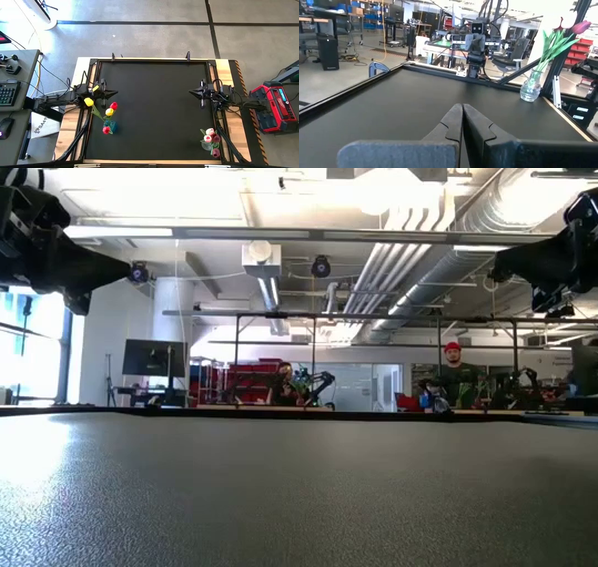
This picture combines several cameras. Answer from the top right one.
- Along the viewing direction, how far away is the pink tulips at <581, 27> in m? Number only.
= 0.47
- What's the spatial distance between point <370, 51> and the pink tulips at <581, 27> in m? Number only.
= 5.09
- which is deeper point <322, 65> or point <396, 53>
= point <396, 53>
- Point <370, 51> — depth in m? Number only.
= 4.61
- Could you estimate how far point <389, 45> is from the camera in m? Number only.
= 5.39
- Nearer to camera: point <305, 84>, or point <506, 69>?
= point <305, 84>
- Distance of point <531, 20> from the lens in m? Number only.
= 3.85
